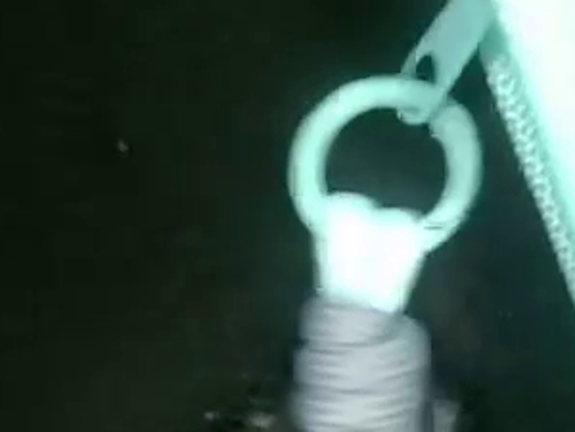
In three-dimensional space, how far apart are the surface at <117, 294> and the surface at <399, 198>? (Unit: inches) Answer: 1.6 inches
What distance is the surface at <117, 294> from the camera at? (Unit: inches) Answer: 4.8 inches
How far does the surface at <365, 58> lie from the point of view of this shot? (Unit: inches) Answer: 4.4 inches
